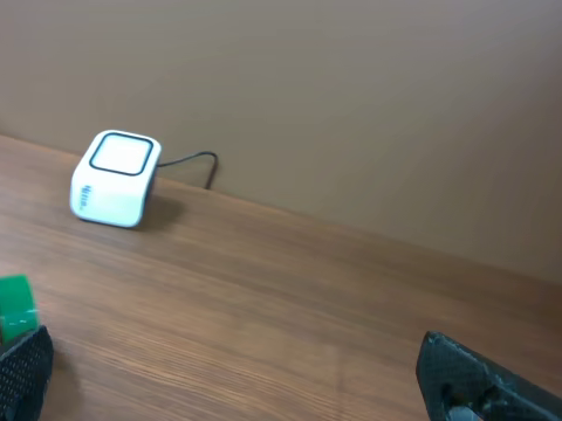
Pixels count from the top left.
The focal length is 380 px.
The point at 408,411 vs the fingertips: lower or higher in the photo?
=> lower
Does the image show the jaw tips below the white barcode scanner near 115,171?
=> yes
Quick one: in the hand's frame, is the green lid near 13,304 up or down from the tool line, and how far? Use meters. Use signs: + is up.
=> -0.089
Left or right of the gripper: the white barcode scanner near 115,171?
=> left
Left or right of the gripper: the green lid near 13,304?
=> left
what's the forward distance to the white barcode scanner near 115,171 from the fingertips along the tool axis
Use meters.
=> 0.376
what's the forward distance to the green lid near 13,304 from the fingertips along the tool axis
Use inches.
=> 5.0
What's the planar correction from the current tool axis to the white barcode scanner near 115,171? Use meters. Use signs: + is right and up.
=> [-0.152, -0.081]
